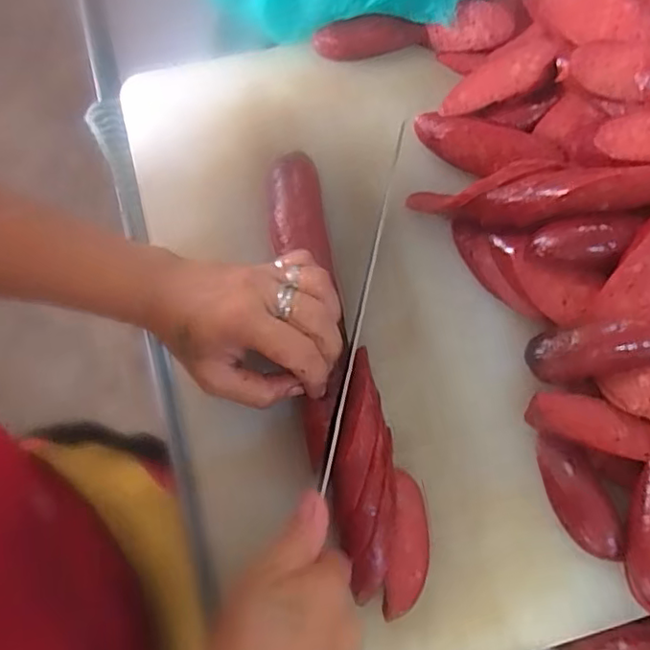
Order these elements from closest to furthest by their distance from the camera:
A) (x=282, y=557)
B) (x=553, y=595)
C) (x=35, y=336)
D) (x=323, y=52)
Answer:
(x=282, y=557) → (x=553, y=595) → (x=323, y=52) → (x=35, y=336)

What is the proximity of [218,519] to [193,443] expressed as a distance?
5.0 cm

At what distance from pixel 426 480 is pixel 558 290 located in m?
0.148

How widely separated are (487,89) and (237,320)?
0.790ft

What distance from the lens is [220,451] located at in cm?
38.1

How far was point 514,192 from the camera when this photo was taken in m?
0.379

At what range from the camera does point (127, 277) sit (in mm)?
339

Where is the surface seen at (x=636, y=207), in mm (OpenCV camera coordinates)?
(187, -71, 358)

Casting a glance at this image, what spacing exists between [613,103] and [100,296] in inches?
13.34

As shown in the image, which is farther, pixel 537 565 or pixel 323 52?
pixel 323 52

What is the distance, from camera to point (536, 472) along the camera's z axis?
367 millimetres

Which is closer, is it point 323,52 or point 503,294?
point 503,294

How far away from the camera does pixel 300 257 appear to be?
341 mm

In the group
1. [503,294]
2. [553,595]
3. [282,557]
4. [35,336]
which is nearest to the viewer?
[282,557]

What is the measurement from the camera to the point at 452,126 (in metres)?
0.417

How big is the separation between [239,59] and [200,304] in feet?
0.719

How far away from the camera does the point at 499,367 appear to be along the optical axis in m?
0.382

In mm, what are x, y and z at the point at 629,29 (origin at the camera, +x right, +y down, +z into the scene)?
(195, -189, 380)

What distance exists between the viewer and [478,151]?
418mm

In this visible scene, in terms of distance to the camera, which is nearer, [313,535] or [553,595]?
[313,535]

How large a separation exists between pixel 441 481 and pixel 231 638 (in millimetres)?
159

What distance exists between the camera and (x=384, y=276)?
0.401 m

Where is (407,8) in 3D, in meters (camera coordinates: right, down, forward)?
(0.062, -0.235, 0.441)
